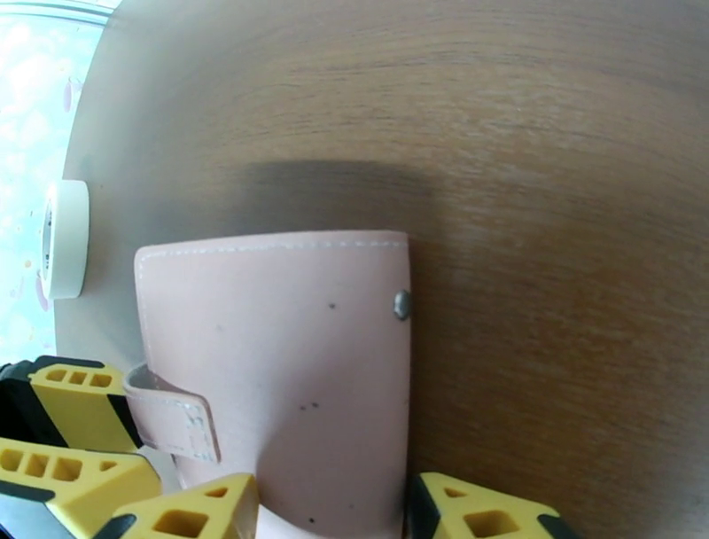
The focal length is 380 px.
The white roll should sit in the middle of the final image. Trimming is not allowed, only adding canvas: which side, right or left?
left

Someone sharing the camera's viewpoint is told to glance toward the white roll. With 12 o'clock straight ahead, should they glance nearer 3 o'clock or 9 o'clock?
9 o'clock

